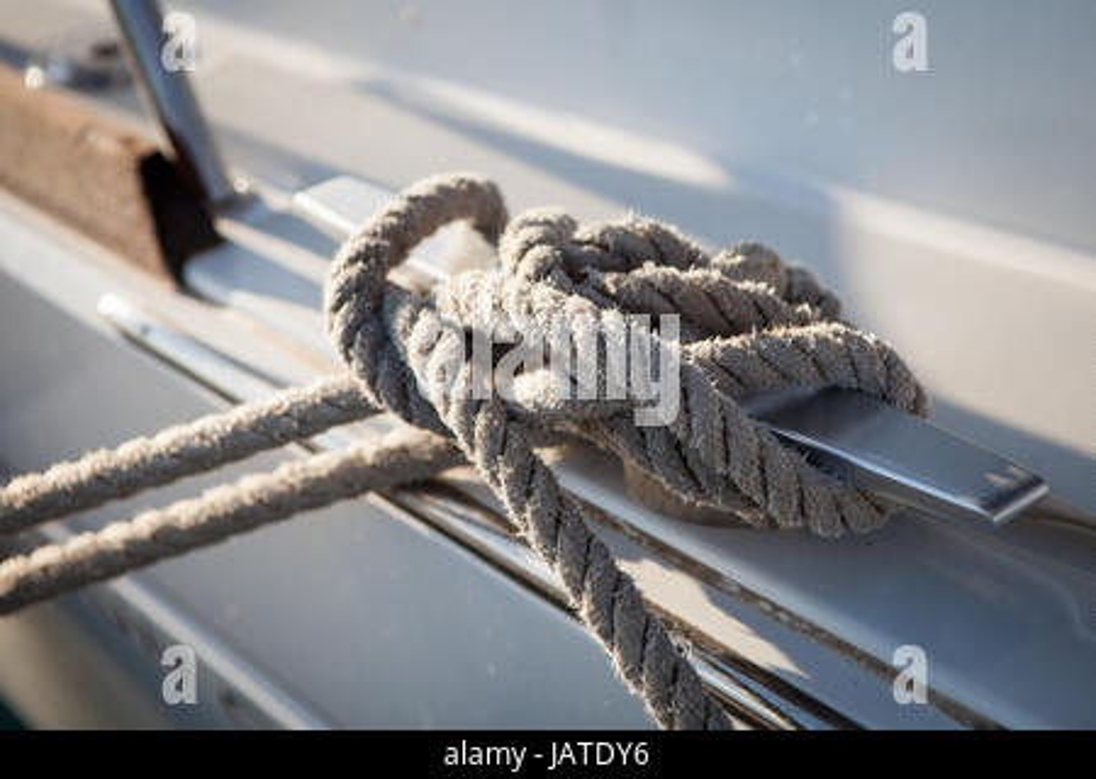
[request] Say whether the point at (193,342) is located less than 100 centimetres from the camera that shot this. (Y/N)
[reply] Y.
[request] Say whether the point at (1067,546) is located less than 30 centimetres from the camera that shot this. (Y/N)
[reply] N.
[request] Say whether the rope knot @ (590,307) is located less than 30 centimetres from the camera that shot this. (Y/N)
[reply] N.
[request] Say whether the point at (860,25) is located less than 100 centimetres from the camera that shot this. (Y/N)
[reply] Y.
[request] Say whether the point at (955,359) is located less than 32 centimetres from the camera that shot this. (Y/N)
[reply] N.
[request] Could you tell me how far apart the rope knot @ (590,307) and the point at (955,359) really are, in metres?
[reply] Straight line: 0.153 metres.
